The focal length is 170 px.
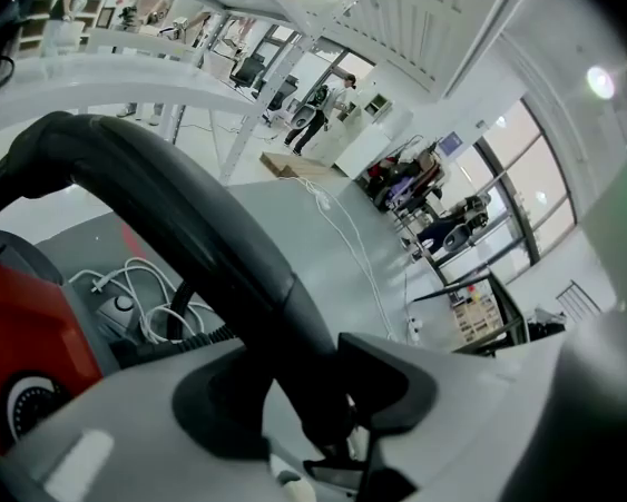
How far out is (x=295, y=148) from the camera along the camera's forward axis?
283.5cm

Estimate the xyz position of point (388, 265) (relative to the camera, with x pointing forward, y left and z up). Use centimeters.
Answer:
(147.5, -68.4, -13.2)

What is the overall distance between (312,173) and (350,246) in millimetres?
1236

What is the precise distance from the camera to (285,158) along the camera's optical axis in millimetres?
1958

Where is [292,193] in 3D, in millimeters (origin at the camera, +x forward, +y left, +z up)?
(1061, 136, 382)

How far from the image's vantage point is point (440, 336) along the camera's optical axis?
1.412 metres

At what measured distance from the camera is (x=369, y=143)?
2685 millimetres

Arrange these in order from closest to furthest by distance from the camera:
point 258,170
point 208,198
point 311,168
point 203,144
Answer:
point 208,198 → point 203,144 → point 258,170 → point 311,168

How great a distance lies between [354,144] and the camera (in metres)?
2.777

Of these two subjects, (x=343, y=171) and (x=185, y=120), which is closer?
(x=185, y=120)

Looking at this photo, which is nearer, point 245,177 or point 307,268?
point 307,268

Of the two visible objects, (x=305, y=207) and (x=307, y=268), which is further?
(x=305, y=207)

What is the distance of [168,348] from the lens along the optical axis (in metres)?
0.123

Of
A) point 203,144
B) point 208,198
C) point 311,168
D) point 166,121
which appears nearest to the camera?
point 208,198

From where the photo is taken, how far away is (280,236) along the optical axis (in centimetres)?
73.7

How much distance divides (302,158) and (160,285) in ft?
8.192

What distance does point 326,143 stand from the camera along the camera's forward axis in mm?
2975

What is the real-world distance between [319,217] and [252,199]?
18.75 inches

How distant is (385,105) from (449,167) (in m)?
1.719

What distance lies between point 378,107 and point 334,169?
1.454m

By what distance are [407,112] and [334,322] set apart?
371.2 cm

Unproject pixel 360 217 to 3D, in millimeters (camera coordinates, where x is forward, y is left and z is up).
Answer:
(1780, -510, 362)

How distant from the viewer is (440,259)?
3601 mm
